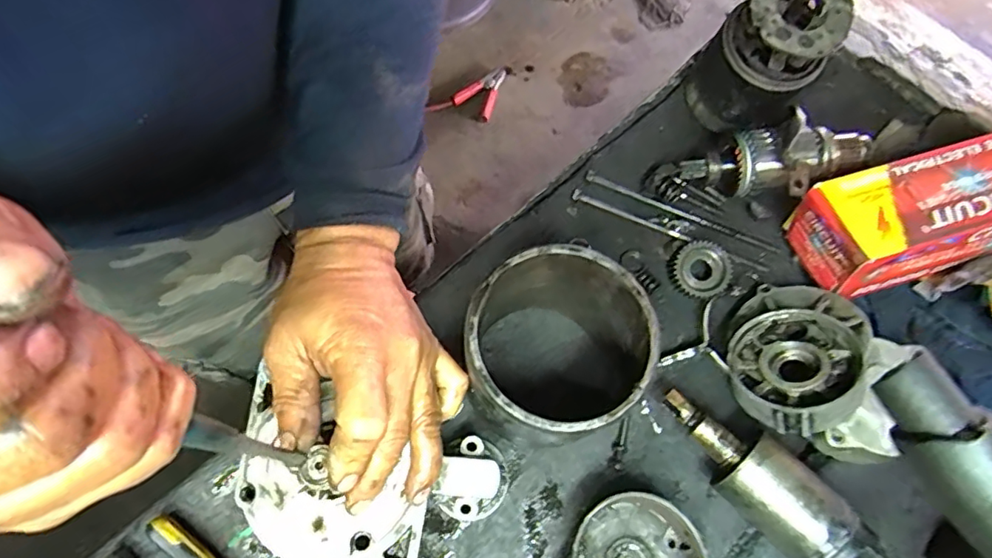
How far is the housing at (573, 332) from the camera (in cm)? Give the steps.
Opposite edges: (559, 243), (559, 445)
Actual size: about 13.2 cm
Apparent size = 445 - 243 = 202 px
Focal length: about 560 px
Distance = focal length * actual size / apparent size = 560 * 13.2 / 202 = 36.6 cm
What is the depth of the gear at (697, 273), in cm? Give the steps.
Opposite edges: (669, 270), (733, 270)
Actual size: about 4.9 cm
Apparent size = 733 - 669 = 64 px
Distance = focal length * actual size / apparent size = 560 * 4.9 / 64 = 42.9 cm
